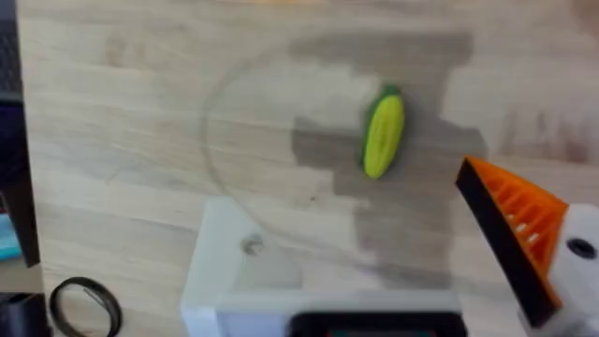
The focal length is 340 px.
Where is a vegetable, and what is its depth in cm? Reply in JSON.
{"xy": [383, 132], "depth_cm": 32.2}
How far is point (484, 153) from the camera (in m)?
0.34
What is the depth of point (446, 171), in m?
0.35
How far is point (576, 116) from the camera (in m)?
0.32
